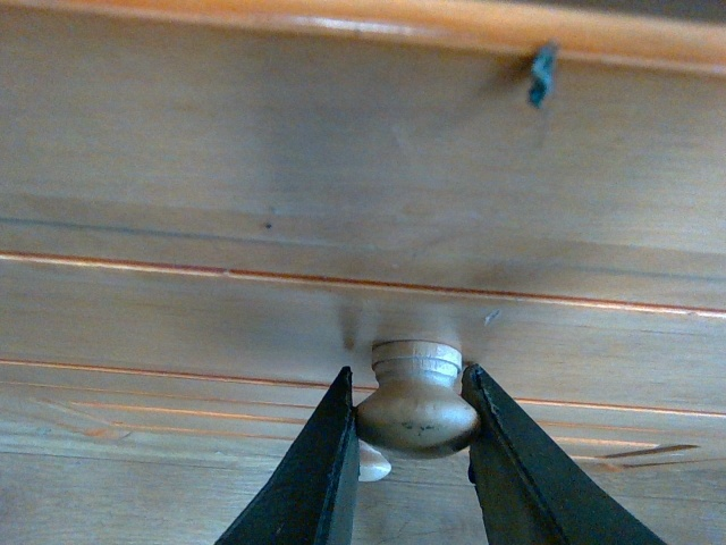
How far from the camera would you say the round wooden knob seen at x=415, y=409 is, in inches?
3.0 inches
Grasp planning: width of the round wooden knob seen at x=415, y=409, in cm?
1.8 centimetres
